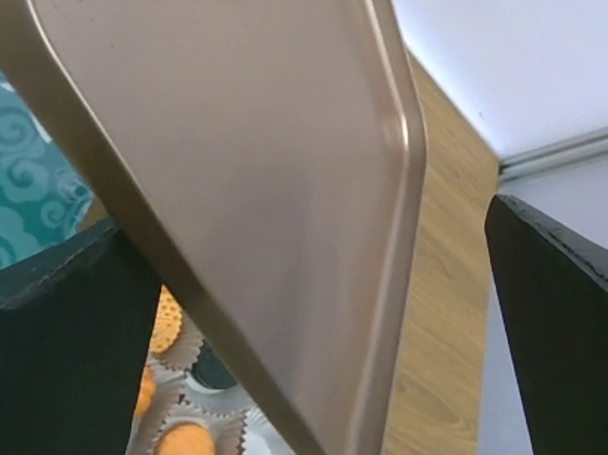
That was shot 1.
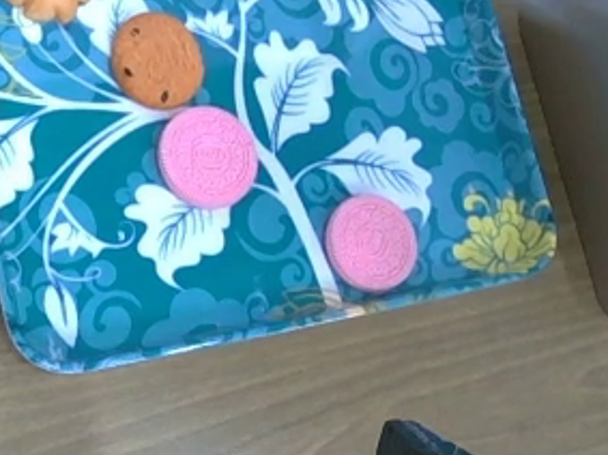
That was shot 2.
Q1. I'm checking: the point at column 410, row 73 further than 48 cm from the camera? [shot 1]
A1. no

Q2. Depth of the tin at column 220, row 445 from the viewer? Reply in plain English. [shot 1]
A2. Estimated at 35.9 cm.

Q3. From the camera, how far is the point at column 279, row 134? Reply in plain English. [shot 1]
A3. Roughly 17.4 cm from the viewpoint.

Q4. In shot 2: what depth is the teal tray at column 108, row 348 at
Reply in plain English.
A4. Estimated at 32.6 cm.

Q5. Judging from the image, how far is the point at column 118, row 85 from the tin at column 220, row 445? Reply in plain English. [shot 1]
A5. Approximately 29.6 cm.

